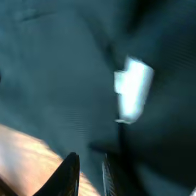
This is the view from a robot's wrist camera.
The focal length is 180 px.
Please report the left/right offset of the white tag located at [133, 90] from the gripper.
2.8 cm to the right
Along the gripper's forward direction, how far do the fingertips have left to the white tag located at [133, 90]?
3.8 cm
